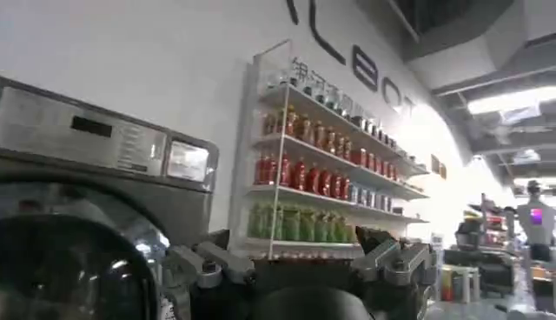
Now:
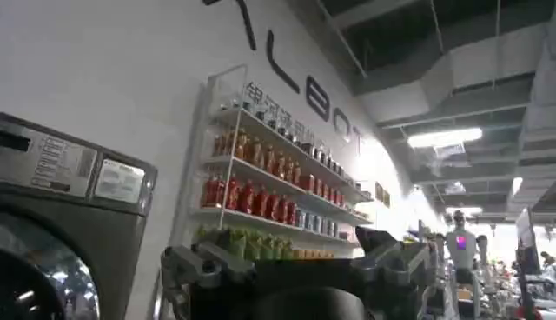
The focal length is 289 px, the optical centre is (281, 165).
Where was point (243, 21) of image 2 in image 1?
out of view
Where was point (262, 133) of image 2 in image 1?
[311, 109]
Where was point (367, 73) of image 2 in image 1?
[420, 35]
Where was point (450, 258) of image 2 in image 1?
[520, 234]
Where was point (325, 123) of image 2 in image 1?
[374, 95]
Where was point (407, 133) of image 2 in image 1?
[467, 98]
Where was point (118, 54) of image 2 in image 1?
[169, 42]
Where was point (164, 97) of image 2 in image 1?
[214, 81]
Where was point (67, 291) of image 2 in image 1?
[150, 260]
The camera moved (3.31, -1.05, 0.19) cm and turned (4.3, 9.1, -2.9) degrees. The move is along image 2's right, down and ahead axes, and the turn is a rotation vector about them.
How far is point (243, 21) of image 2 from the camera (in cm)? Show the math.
Match in image 1: out of view, so can't triangulate
Estimated depth: about 255.1 cm
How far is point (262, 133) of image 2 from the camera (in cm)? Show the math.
Match in image 1: (311, 109)
Lens distortion: small
Corrected for the turn = (311, 109) rotated by (-4.3, -9.1, 2.9) degrees = (267, 132)
Parallax in x = 267 - 262 = 5 px, too small to triangulate
Estimated depth: about 209.3 cm
